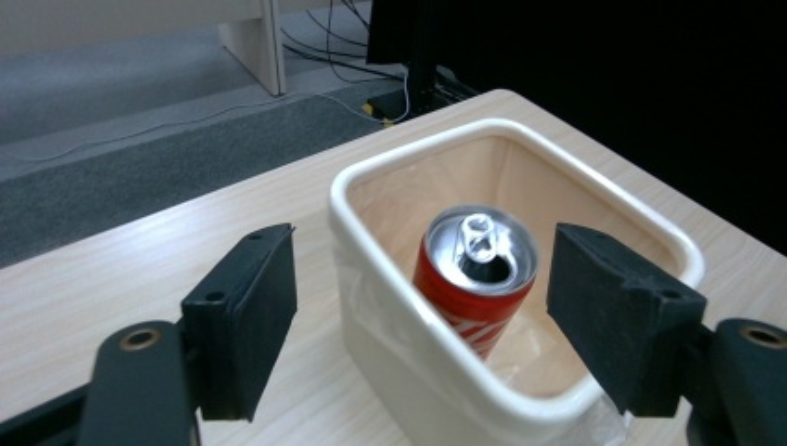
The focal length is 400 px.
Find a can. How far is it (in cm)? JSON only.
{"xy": [476, 264], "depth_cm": 18.7}
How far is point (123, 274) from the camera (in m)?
0.33
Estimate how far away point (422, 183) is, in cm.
26.5
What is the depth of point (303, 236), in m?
0.38
